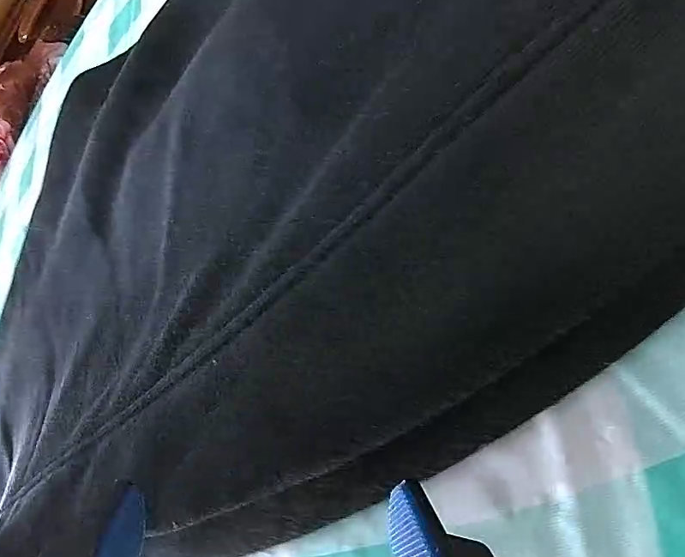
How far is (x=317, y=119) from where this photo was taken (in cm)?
16.0

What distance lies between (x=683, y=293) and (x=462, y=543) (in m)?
0.072

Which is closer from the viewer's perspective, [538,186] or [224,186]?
[538,186]

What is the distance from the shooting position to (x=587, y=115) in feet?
0.347

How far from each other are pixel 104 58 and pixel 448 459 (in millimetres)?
423

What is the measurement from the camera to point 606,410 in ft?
0.352

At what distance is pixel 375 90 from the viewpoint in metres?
0.145

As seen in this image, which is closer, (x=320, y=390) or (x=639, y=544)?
(x=639, y=544)

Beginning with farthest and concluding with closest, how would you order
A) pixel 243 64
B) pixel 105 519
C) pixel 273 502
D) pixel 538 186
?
pixel 243 64
pixel 273 502
pixel 538 186
pixel 105 519

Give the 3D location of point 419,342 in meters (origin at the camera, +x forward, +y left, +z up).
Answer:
(0.130, -0.019, -0.015)

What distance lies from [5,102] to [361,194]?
1.258 metres

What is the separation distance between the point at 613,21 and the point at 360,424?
4.83 inches

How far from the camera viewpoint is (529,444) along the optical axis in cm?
11.8

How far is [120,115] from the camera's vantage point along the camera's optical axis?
24.6 cm

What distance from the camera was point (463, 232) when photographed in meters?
0.123

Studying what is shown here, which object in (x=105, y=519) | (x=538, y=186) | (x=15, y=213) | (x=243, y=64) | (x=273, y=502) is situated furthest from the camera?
(x=15, y=213)

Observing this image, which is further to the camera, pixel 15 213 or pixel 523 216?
pixel 15 213

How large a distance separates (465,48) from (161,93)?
16.2 centimetres

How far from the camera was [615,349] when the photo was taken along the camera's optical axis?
0.355 ft

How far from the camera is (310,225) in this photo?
14.9 centimetres

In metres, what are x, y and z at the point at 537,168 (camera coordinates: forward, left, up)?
(0.113, -0.044, 0.026)

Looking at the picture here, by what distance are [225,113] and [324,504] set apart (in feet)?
0.460

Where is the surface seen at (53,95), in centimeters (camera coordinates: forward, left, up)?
(49.6, 30.5, 21.4)
